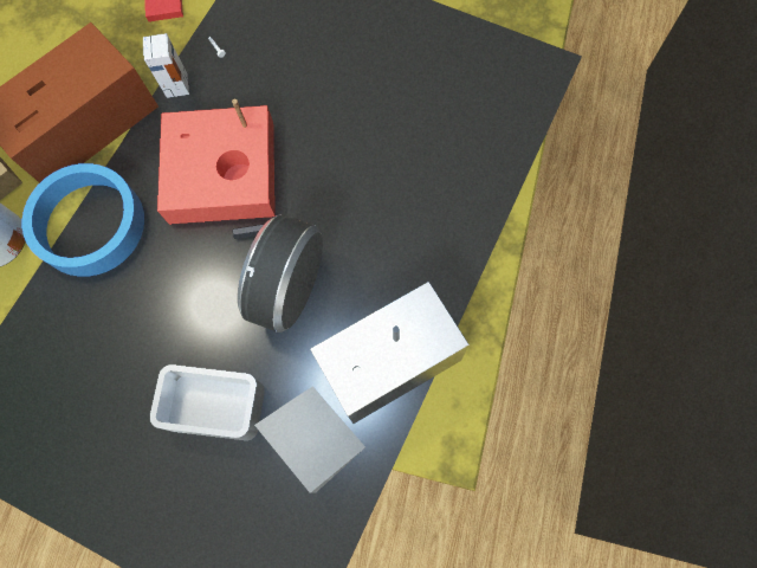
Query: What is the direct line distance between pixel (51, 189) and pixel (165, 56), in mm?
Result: 147 mm
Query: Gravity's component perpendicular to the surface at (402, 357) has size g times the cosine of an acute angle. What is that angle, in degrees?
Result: 0 degrees
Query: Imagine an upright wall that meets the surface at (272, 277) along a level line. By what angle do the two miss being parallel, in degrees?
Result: 70 degrees
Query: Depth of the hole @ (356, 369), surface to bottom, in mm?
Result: 8 mm
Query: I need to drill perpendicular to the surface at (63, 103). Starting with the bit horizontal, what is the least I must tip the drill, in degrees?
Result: 90 degrees
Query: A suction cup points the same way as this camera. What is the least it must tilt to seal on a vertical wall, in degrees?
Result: 73 degrees
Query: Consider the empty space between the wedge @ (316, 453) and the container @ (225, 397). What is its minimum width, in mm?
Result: 4 mm
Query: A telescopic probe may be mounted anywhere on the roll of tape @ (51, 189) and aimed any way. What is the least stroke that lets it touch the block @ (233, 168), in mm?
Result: 21 mm
